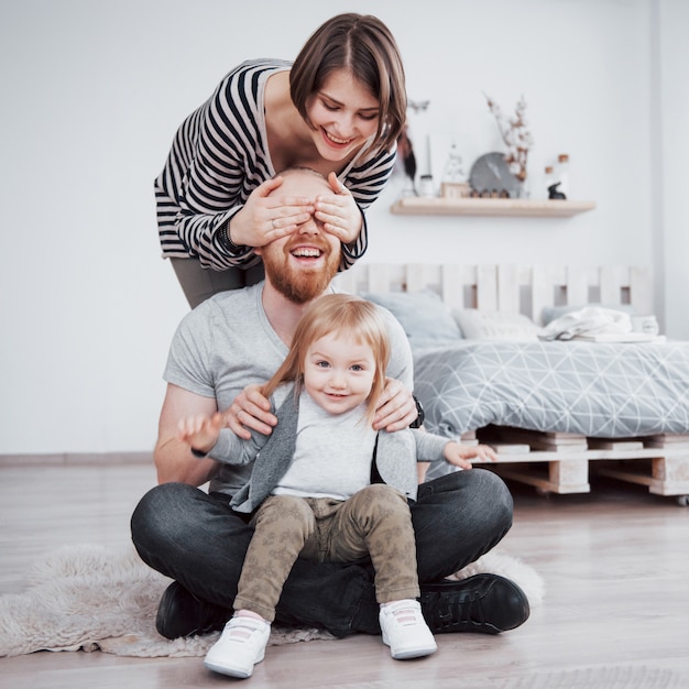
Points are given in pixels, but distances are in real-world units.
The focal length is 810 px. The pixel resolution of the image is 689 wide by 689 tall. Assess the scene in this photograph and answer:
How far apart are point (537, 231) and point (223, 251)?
123 inches

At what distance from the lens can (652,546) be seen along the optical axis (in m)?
1.92

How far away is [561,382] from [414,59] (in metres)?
2.36

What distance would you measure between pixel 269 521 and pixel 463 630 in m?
0.37

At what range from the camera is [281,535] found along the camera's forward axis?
1.17 meters

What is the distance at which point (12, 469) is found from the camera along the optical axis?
144 inches

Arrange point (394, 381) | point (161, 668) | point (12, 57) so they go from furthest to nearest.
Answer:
point (12, 57), point (394, 381), point (161, 668)

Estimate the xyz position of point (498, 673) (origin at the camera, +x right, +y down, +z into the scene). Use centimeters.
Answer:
(21, 45, 112)

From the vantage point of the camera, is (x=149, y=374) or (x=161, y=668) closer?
(x=161, y=668)

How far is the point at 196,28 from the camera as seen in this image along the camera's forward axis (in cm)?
401

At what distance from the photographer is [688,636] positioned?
1257mm

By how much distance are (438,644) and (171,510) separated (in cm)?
46

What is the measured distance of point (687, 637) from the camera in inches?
49.3

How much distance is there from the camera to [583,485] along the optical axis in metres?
2.50

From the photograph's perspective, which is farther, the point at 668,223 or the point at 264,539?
the point at 668,223

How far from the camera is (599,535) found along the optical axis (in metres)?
2.07

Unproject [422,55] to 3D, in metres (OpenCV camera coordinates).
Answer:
(0.40, -1.50, 4.18)

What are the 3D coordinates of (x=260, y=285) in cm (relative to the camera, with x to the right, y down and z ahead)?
(-16, -11, 150)

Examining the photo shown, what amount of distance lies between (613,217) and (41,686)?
393cm

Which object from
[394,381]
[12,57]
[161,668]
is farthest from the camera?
[12,57]

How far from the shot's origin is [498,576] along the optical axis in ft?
4.16

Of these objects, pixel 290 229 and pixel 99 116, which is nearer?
pixel 290 229

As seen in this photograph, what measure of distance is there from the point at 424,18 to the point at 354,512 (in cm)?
357
